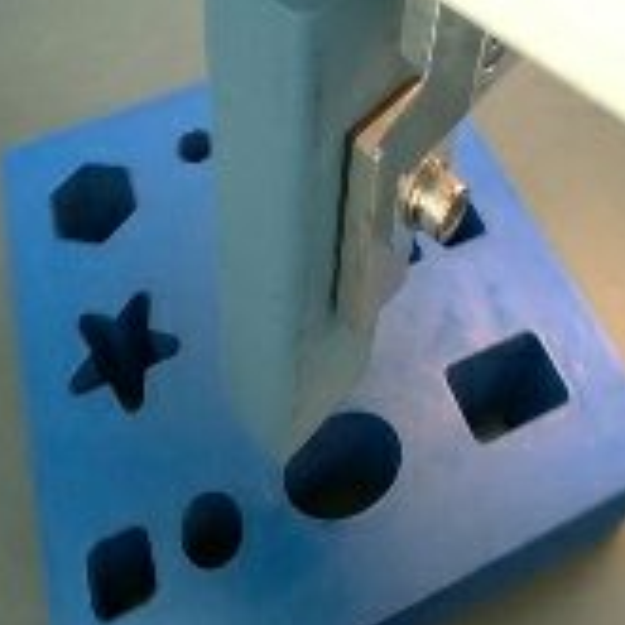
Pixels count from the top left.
- Give me the range from the camera to the board at [187, 445].
- ~22.2 cm.
- Give me the range from the camera to the spot at [513, 320].
- ~25.3 cm.
- Give me the range from the camera to the spot at [232, 176].
- ~13.3 cm.
- Give me the range from the camera to the spot at [202, 320].
- ~25.0 cm.
